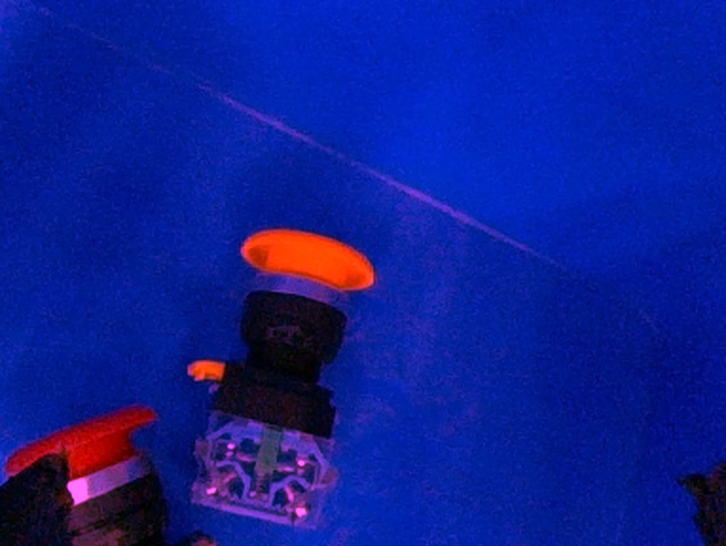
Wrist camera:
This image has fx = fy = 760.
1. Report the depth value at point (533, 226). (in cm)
26.3
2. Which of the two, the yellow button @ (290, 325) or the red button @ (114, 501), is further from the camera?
yellow button
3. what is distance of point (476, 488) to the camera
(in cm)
24.1
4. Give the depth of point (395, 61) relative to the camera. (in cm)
21.7
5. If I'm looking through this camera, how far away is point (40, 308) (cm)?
21.6
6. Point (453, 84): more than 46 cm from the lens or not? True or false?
False
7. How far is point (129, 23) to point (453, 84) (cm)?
10.4
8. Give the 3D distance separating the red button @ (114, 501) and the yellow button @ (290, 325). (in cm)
6.5
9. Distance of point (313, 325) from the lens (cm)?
21.0
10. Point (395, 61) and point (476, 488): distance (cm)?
13.4
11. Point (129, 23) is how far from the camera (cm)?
23.8
